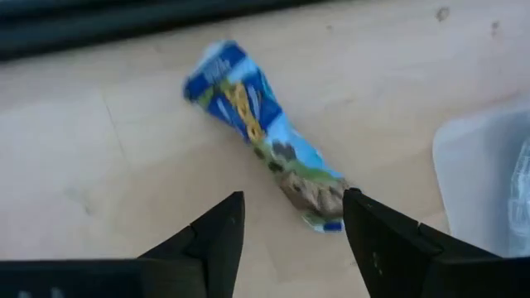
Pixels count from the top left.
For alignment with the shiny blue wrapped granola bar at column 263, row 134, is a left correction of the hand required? Yes
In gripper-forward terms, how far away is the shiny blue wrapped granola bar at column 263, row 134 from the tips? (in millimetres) 30 mm
